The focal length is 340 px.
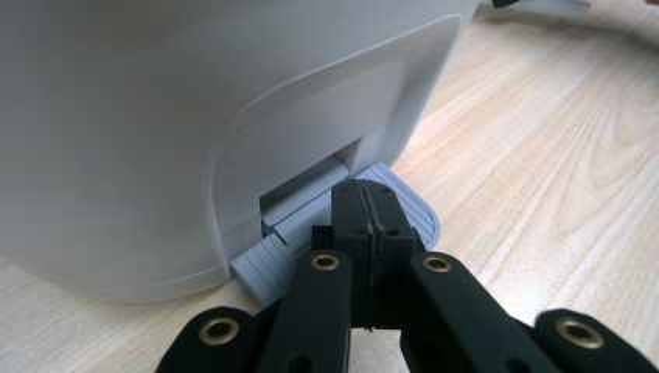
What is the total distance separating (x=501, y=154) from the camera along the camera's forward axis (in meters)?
0.163

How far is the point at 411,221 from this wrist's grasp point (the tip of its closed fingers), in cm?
1.8

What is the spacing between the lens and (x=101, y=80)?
0.039 m

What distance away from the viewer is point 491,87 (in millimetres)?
197

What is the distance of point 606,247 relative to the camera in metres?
0.137

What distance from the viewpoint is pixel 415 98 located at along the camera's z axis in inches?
4.27

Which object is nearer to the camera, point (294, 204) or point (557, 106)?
point (294, 204)

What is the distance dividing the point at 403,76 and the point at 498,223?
3.16 inches

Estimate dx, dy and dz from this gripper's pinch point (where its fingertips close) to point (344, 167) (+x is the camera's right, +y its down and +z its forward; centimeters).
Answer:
(-0.5, -1.4, 0.2)

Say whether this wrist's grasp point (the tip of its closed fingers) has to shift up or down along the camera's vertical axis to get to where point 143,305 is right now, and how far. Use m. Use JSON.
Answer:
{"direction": "down", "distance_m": 0.029}

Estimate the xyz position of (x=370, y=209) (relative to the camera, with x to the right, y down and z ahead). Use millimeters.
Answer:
(10, 6, 85)

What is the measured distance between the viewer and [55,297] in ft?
0.338

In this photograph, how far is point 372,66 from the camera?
0.242ft

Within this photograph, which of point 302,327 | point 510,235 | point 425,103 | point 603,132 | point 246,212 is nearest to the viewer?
point 302,327

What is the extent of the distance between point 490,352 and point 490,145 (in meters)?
0.140

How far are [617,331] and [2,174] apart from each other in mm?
170

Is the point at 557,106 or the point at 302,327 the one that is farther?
the point at 557,106

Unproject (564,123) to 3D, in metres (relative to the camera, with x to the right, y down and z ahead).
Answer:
(0.129, -0.035, 0.184)

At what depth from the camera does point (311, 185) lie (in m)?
0.106

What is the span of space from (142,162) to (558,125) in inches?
8.04

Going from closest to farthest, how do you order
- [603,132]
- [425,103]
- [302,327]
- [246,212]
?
[302,327]
[246,212]
[425,103]
[603,132]

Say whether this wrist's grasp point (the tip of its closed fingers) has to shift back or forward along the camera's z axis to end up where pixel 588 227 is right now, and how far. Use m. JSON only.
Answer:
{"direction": "forward", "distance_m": 0.029}

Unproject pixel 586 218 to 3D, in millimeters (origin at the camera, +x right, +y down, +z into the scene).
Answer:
(112, 14, 146)

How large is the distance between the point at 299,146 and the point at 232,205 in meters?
0.021

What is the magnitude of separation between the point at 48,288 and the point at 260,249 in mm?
72

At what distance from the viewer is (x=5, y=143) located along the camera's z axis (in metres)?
0.043

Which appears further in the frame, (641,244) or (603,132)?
(603,132)
